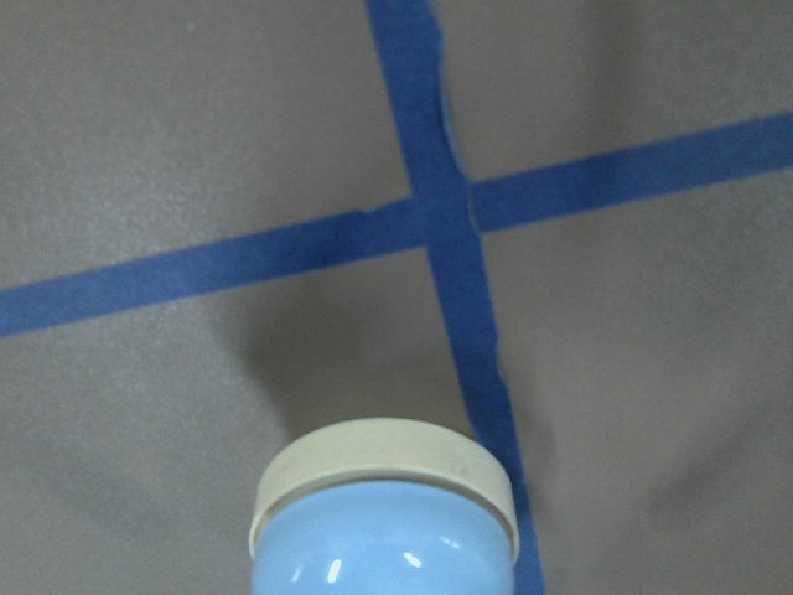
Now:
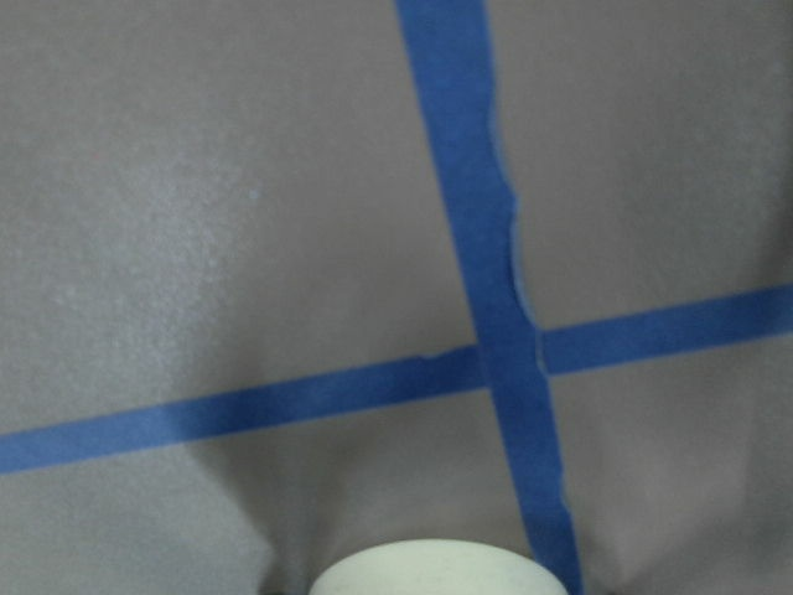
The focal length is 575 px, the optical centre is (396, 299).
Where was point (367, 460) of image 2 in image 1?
[314, 339]
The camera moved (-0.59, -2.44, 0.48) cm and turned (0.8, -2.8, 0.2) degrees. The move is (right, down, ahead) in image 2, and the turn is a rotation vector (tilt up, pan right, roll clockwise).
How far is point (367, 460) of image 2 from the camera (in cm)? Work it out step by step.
Same point in image 1: (314, 339)
Lens distortion: small
With the camera's turn undone = (314, 339) rotated by (-0.8, 2.8, -0.2) degrees = (343, 347)
Disparity in y = 347 - 460 = -113 px
Pixels from centre = 347 - 299 = 48 px
Depth = (focal length * move down - pixels from centre * move ahead) / disparity = (575 * (-2.44) - 48 * 0.48) / (-113) = (-1403 - 23.04) / (-113) = -1426.04 / (-113) = 12.6 cm
